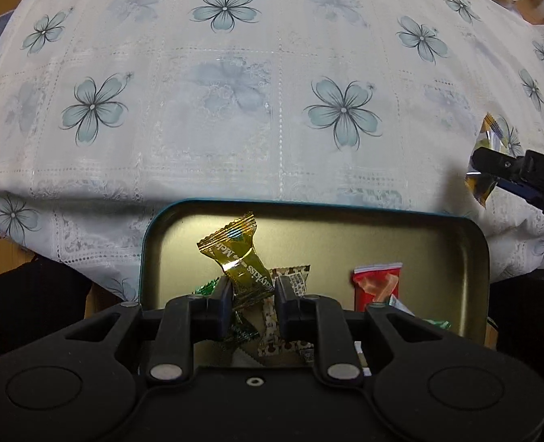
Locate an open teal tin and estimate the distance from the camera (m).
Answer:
(181, 208), 0.227 m

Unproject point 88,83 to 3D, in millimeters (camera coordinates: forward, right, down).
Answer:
(253, -194, -147)

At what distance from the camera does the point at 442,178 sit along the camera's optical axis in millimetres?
281

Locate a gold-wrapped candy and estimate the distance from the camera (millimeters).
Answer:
(240,256), 161 millimeters

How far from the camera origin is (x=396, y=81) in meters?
0.29

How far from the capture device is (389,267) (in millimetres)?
247

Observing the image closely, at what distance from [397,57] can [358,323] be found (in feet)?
1.07

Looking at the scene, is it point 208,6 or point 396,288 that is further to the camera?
point 208,6

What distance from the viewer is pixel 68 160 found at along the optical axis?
0.24 m

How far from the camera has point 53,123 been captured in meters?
0.24

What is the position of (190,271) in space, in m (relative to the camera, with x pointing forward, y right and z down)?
(0.238, -0.067, 0.041)

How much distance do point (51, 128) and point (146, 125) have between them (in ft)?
0.38

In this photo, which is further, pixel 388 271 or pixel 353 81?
pixel 353 81

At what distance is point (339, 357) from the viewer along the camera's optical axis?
68 millimetres

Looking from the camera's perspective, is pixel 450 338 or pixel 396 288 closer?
pixel 450 338

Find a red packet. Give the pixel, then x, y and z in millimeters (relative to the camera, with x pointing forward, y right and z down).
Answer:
(376, 285), at (241, 89, 55)

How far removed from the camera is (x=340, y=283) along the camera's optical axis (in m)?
0.25

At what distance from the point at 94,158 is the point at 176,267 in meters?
0.13

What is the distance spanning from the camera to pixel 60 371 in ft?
0.16

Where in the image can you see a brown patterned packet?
(293, 273)

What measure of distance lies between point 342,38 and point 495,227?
0.28 meters
